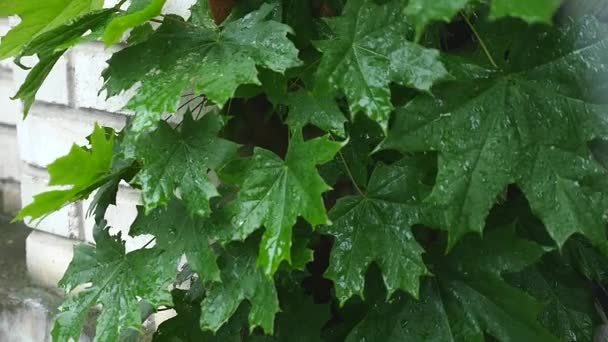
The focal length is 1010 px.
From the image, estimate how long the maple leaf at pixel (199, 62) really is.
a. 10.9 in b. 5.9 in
b
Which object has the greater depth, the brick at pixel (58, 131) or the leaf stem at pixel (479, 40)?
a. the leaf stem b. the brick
b
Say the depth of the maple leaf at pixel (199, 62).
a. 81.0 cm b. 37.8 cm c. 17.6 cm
a
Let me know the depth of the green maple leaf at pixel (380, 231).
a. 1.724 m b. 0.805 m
b
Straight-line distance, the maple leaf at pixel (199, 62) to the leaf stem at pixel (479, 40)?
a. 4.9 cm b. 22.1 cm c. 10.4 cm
b
